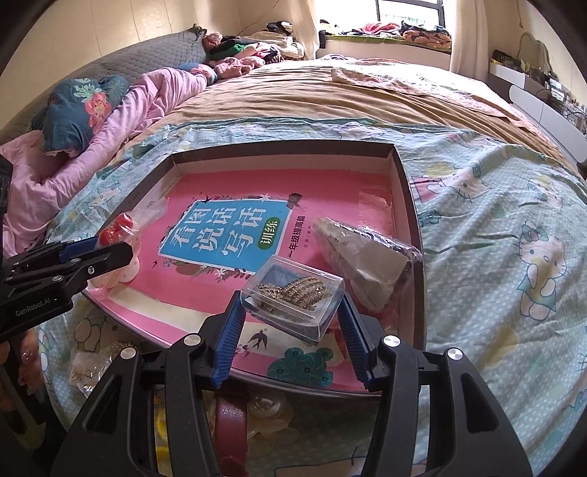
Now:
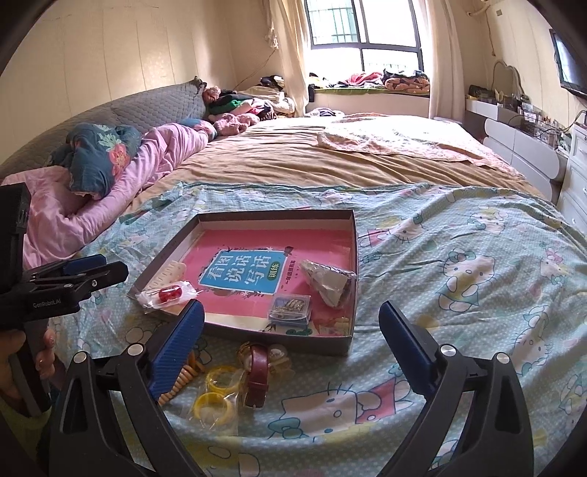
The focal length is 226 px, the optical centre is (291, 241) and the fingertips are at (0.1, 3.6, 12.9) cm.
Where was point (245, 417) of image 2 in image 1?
out of view
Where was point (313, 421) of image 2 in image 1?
out of view
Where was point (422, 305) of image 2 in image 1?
[502, 309]
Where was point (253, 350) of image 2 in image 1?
[221, 404]
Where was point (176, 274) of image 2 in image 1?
[134, 238]
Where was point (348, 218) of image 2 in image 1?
[385, 156]
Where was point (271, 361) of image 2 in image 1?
[255, 421]
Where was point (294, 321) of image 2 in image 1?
[296, 329]
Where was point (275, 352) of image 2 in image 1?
[263, 401]
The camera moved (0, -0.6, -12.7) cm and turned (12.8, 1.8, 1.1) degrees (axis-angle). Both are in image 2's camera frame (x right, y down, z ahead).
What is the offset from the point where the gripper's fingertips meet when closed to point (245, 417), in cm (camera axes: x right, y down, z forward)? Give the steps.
In image 1: out of view, so can't triangulate
Depth ≈ 15.4 cm
Right of the camera ≈ -4.1 cm
Down from the camera ≈ 15.8 cm
From the fingertips = (right, down, depth) − fingertips = (-4.1, 15.8, 15.4) − (0.1, 3.6, 12.9) = (-4.2, 12.2, 2.5) cm
Between the fingers? no
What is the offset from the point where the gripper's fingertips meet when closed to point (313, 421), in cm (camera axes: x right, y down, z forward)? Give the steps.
In image 1: out of view, so can't triangulate
Depth ≈ 14.8 cm
Right of the camera ≈ 1.9 cm
Down from the camera ≈ 15.5 cm
From the fingertips = (right, down, depth) − fingertips = (1.9, 15.5, 14.8) − (0.1, 3.6, 12.9) = (1.8, 11.9, 1.9) cm
Between the fingers? no
